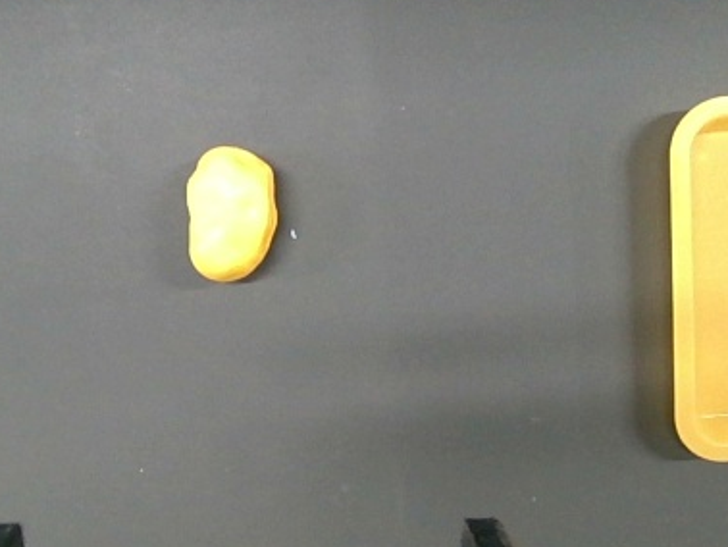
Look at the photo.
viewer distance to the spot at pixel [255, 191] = 0.501 meters
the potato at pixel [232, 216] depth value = 0.494 meters
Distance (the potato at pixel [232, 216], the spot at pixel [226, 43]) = 0.133 meters
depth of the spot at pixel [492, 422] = 0.583 meters
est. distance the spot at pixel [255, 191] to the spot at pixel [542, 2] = 0.244 meters
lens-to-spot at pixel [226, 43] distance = 0.531 meters
